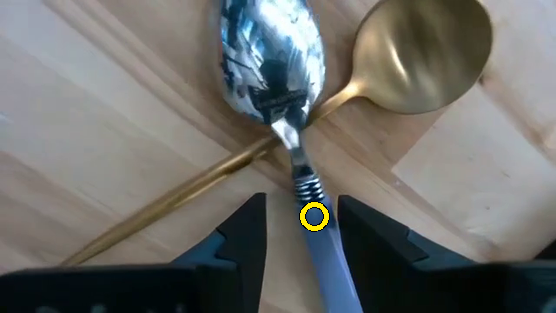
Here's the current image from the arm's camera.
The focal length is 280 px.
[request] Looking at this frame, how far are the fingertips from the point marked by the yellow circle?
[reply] 9 mm
